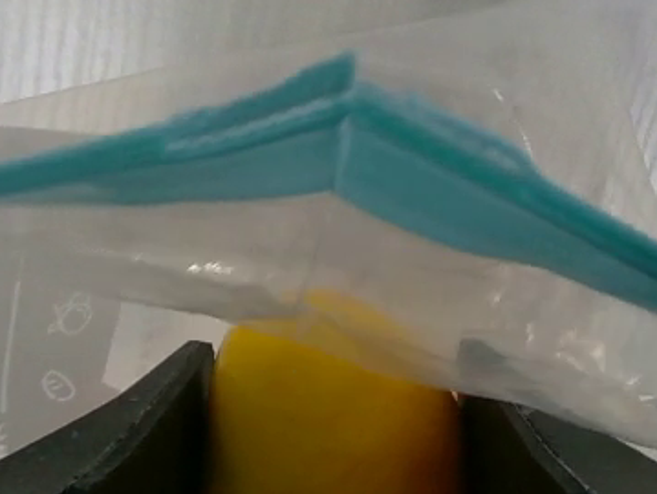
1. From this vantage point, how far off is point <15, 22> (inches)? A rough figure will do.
8 in
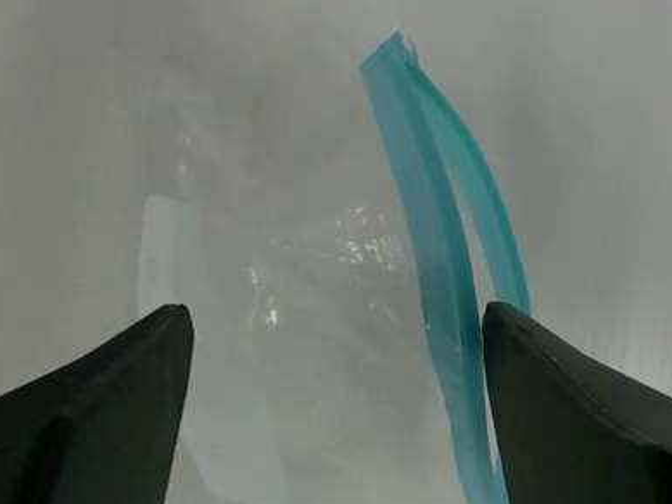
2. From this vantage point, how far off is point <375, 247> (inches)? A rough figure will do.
12 in
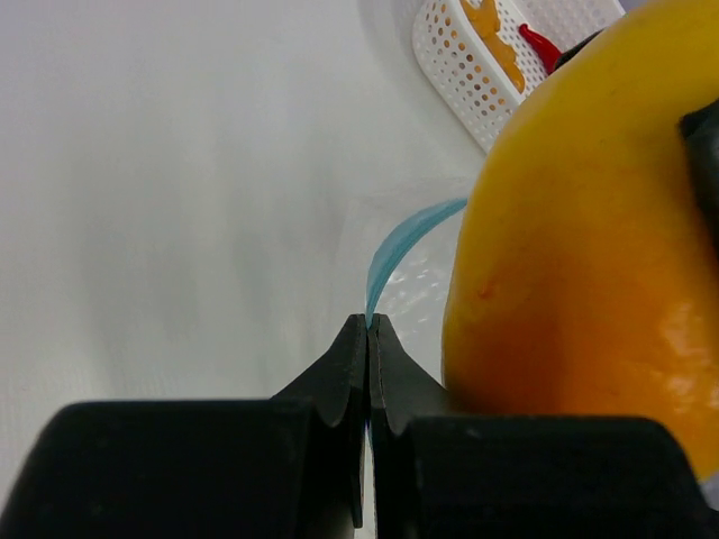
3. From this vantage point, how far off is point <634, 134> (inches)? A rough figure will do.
3 in
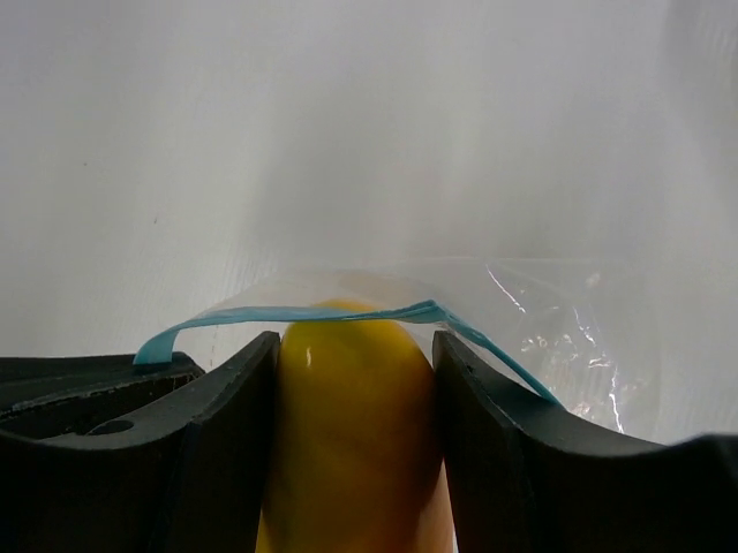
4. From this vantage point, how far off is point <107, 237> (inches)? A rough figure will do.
14 in
